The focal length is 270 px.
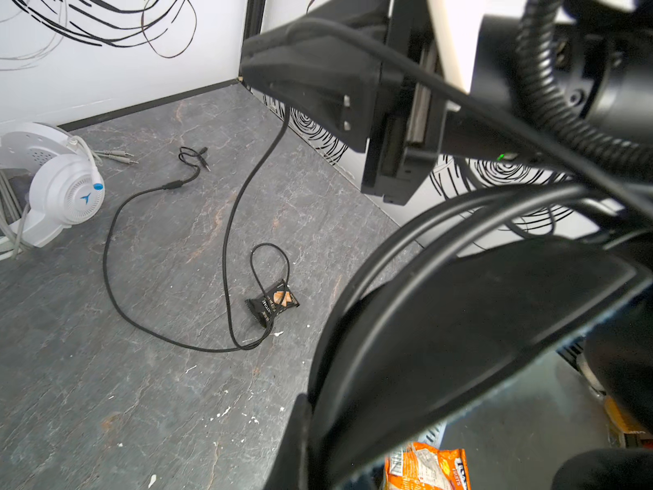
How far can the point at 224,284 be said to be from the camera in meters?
0.457

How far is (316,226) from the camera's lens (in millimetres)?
602

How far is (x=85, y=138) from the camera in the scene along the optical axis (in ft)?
1.615

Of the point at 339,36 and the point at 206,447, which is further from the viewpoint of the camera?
the point at 206,447

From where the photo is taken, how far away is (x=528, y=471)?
1.610 ft

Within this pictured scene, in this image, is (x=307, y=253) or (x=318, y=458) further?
(x=307, y=253)

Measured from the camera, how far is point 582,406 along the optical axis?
61.6 cm

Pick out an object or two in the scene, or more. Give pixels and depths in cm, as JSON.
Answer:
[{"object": "white headset", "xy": [66, 199], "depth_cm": 35.9}]

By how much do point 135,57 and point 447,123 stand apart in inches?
26.76

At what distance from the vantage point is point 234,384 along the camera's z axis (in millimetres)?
391

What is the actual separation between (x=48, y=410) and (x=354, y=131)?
17.28 inches

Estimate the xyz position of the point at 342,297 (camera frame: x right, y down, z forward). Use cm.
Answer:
(0.5, 1.6, 9.0)

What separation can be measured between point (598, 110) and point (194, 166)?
59.3 cm

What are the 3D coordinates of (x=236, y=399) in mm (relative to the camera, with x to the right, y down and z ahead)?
(-128, 206, 382)

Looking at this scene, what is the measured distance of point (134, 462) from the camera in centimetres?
31.1

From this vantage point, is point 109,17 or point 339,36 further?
point 109,17

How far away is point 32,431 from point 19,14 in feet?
1.747

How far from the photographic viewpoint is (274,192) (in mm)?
605
